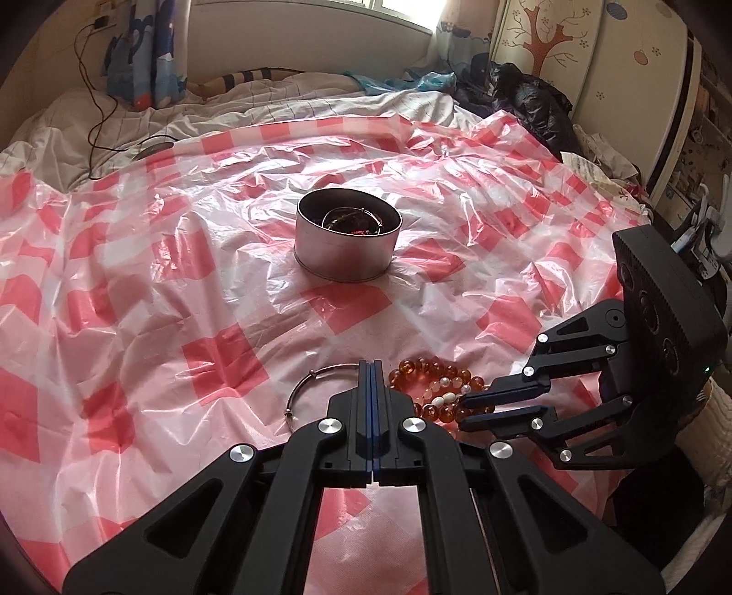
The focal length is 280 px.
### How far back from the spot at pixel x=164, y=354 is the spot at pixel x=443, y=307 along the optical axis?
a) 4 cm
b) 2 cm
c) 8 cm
c) 8 cm

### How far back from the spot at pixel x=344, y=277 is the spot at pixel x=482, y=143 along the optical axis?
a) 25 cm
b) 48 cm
b) 48 cm

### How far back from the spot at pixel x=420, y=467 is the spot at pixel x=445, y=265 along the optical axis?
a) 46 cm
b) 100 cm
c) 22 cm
c) 22 cm

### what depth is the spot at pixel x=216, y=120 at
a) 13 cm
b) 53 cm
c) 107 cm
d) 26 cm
b) 53 cm

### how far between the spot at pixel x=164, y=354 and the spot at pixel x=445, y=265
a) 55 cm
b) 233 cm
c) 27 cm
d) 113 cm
c) 27 cm

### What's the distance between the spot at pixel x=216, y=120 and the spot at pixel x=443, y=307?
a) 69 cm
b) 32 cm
a) 69 cm

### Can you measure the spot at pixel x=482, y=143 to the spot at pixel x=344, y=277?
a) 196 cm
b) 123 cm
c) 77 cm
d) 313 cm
c) 77 cm

